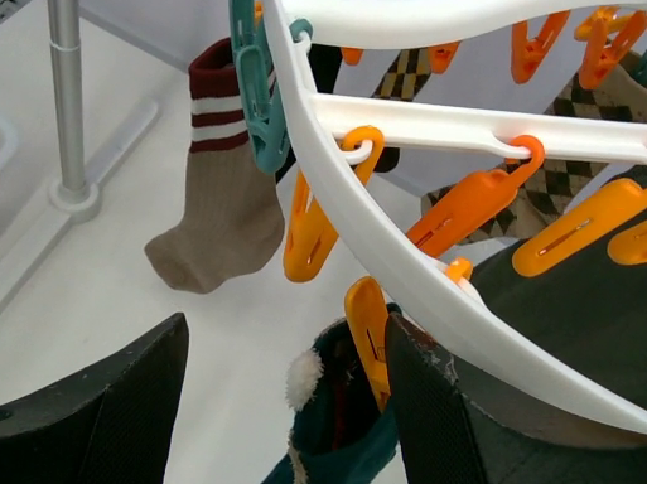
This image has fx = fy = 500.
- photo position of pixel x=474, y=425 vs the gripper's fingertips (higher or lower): Lower.
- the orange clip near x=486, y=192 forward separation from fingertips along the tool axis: 0.028 m.
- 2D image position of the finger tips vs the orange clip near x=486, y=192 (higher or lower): Lower.
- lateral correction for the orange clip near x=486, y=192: Right.
